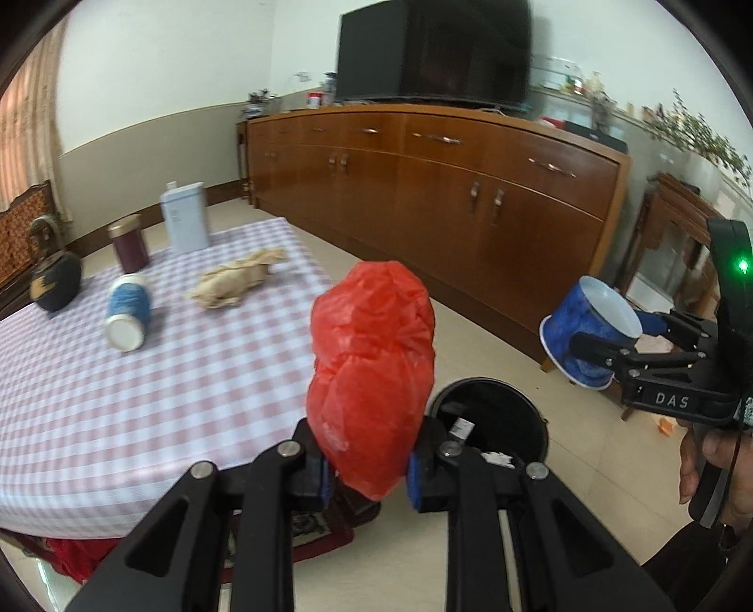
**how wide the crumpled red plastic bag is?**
3.7 cm.

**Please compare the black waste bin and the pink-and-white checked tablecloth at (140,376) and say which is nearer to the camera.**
The pink-and-white checked tablecloth.

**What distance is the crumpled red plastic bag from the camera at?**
7.6 cm.

